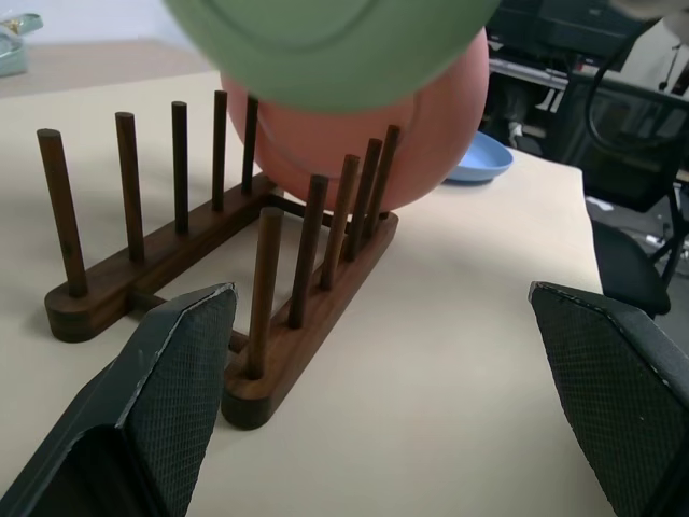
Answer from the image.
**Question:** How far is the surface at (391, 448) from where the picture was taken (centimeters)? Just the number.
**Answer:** 19.0

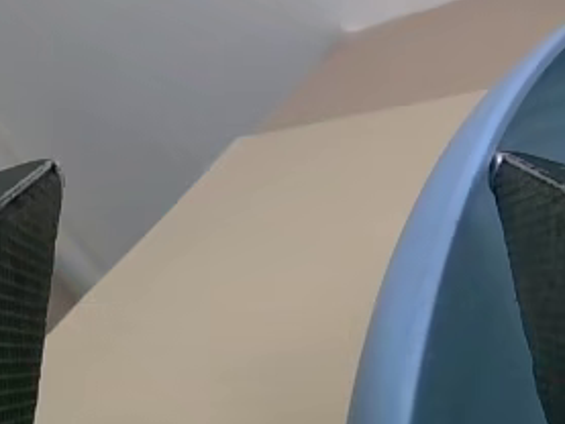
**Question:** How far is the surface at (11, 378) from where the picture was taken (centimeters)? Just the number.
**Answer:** 7.8

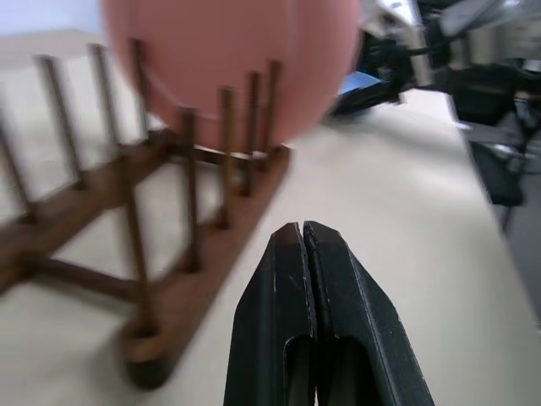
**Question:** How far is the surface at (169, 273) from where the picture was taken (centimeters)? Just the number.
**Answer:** 16.8

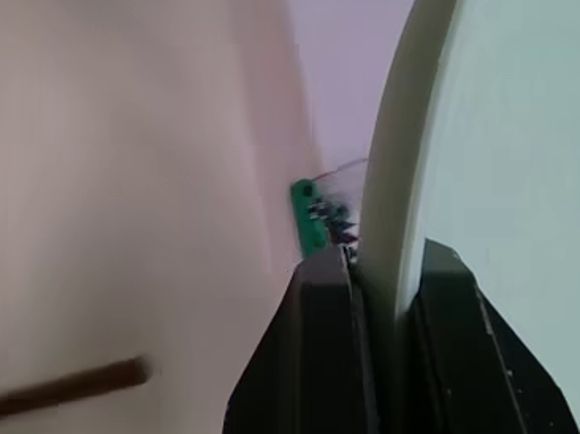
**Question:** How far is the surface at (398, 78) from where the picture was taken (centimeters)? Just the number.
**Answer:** 8.3

